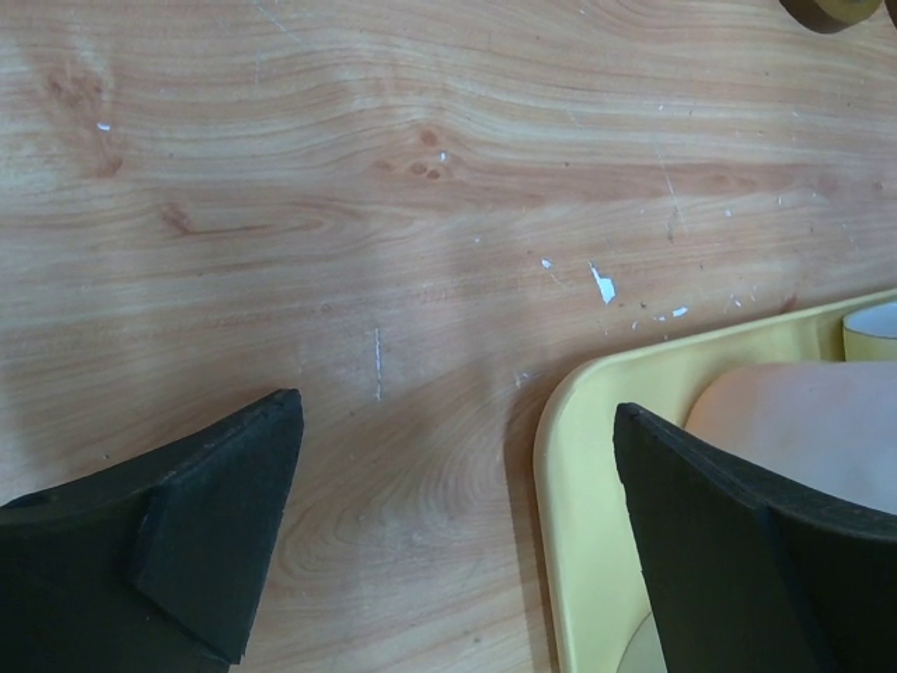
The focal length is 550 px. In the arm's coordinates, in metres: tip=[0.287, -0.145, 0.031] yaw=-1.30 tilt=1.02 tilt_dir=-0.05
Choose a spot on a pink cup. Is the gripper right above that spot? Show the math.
Pink cup: pixel (799, 428)
Spot straight below the gripper: (419, 405)
Offset right in the picture ≈ 0.117 m
Offset up in the picture ≈ -0.005 m
Picture right, in the arm's axes = (cos(yaw), sin(yaw)) = (cos(-1.30), sin(-1.30)) = (0.267, -0.964)
Picture up, in the arm's axes = (-sin(yaw), cos(yaw)) = (0.964, 0.267)
Move = offset right × picture right + offset up × picture up = 0.117 × (0.267, -0.964) + (-0.005) × (0.964, 0.267) = (0.026, -0.114) m
Target = tip + move = (0.287, -0.145) + (0.026, -0.114) = (0.313, -0.259) m
Distance to move = √(0.026² + (-0.114)²) = 0.117 m
Lined up (within 0.02 m)? 0.117 ≥ 0.02, so no
